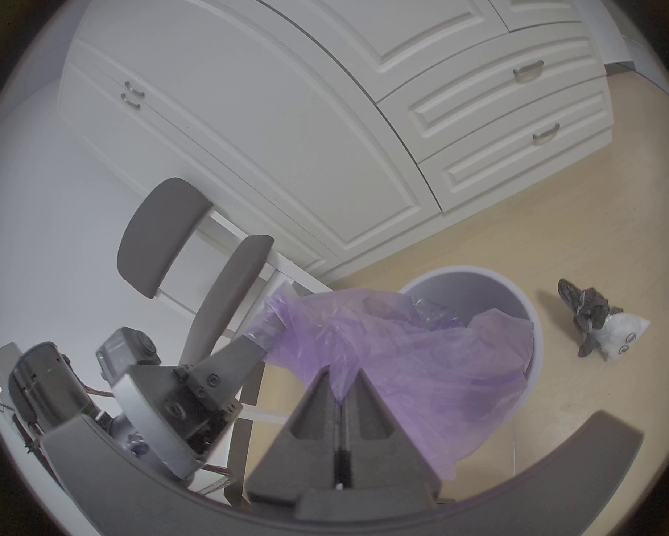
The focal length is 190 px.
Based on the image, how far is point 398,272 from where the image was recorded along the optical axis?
634 millimetres

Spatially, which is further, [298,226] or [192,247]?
[192,247]

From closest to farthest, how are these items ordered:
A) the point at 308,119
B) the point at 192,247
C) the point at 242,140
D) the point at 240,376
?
the point at 240,376, the point at 308,119, the point at 242,140, the point at 192,247

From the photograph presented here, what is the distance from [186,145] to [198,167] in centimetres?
7.9

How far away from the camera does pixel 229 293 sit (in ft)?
0.900

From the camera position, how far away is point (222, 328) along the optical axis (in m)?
0.267

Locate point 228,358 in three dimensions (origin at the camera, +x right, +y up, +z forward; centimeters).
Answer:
(-6.1, -5.2, 9.3)

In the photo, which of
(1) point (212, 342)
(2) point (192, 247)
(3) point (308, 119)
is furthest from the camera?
(2) point (192, 247)

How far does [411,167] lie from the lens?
43.3 centimetres

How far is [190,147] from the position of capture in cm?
41.2

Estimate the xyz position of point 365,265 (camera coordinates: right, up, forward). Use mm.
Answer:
(126, 10, 758)

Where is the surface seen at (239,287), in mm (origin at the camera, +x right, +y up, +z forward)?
(-148, -29, 273)

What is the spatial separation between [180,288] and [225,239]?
366 millimetres

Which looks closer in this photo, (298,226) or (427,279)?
(427,279)

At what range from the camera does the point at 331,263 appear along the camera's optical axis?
0.755 metres

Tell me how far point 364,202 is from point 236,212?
43.1cm

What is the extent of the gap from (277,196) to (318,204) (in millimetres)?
130

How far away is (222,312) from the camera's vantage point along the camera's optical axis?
267mm

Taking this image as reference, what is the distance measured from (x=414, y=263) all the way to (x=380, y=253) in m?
0.139

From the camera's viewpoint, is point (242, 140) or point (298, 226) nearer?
point (242, 140)

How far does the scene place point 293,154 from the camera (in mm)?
441

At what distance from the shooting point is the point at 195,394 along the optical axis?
0.077 meters

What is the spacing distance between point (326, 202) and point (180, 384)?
1.779ft
